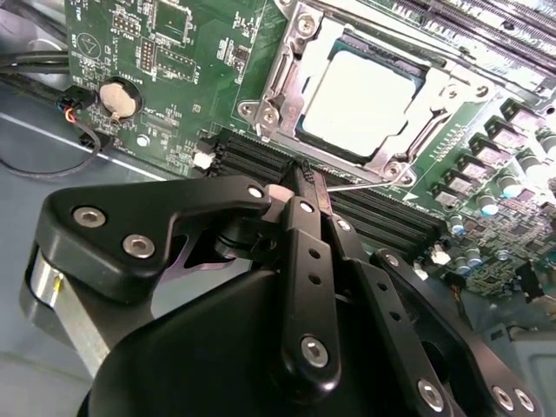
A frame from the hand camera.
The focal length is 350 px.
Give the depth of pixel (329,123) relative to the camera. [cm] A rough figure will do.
about 17cm
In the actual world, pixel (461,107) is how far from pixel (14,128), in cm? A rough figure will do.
about 25cm
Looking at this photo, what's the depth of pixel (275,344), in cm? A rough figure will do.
about 7cm
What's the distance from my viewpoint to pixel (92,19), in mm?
about 163mm
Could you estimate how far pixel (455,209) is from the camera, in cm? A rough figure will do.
about 20cm
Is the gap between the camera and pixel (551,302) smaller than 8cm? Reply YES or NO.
NO
